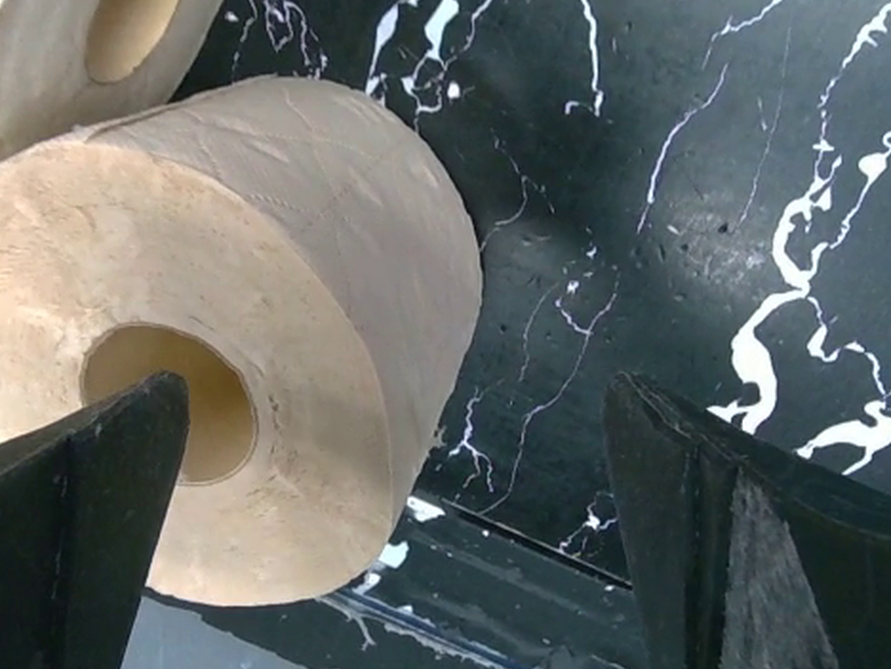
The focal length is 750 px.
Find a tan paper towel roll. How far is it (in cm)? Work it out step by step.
Location: (263, 241)
Endpoints: (32, 149), (418, 472)
Apparent size = √((418 − 32)² + (472 − 149)²) = 503 px
Physical size ≈ 10.0 cm
Distance from the camera = focal length × physical size ÷ apparent size = 750 × 10.0 ÷ 503 = 14.9 cm
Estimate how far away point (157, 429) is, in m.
0.130
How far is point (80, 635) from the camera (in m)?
0.101
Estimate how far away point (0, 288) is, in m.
0.154
